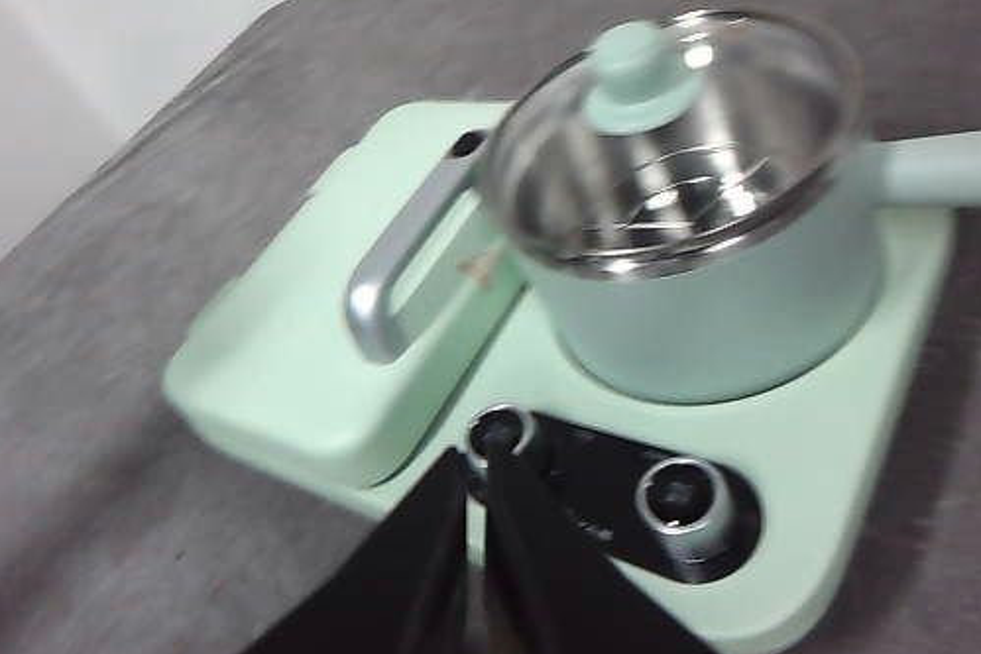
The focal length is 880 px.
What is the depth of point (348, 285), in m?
0.419
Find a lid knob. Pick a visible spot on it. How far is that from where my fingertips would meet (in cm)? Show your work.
Where the fingertips would meet: at (479, 474), depth ≈ 12.3 cm
Lid knob: at (645, 87), depth ≈ 34.4 cm
Ahead = object depth - fingertip depth = 34.4 - 12.3 = 22.1 cm
Right of the fingertips ≈ 6.7 cm
Down from the fingertips ≈ -9.8 cm
Distance = sqrt(ahead^2 + right^2 + down^2) = sqrt(22.1^2 + 6.7^2 + (-9.8)^2) = 25.1 cm
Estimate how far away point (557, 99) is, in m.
0.402
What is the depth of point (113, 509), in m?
0.563
